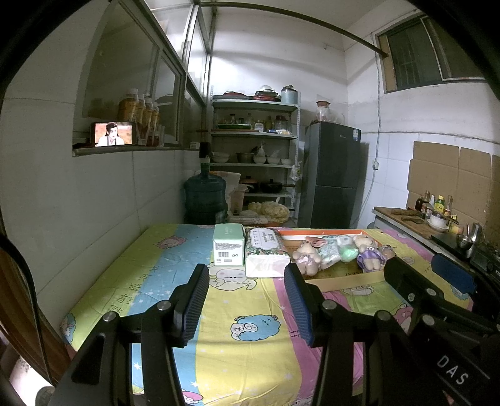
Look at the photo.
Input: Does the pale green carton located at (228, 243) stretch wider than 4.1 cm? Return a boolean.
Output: True
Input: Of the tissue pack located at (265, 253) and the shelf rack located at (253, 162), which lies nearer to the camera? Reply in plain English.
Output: Looking at the tissue pack located at (265, 253) and the shelf rack located at (253, 162), what sits nearer the lens is the tissue pack.
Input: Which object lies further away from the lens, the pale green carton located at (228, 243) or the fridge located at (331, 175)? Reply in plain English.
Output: Between the pale green carton located at (228, 243) and the fridge located at (331, 175), the object deeper in the scene is the fridge.
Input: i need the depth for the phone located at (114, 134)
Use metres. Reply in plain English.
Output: Seen from the camera, the phone located at (114, 134) lies at a depth of 0.382 m.
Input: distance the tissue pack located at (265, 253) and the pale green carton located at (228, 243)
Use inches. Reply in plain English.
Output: Measured point to point, the tissue pack located at (265, 253) and the pale green carton located at (228, 243) are 3.2 in apart.
